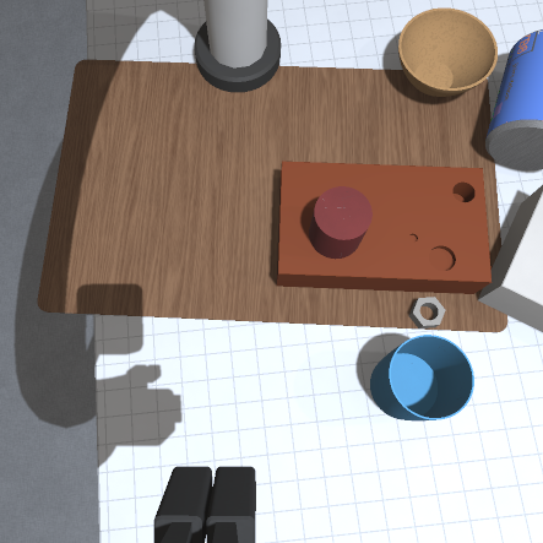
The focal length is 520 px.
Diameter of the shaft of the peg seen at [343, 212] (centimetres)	4.6 cm
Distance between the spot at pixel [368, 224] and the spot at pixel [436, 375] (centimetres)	15.0 cm
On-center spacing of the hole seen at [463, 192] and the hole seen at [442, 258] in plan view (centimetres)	6.8 cm
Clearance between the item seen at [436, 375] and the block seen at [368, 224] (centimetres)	5.6 cm
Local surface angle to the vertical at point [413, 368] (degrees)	90°
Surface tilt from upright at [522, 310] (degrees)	0°
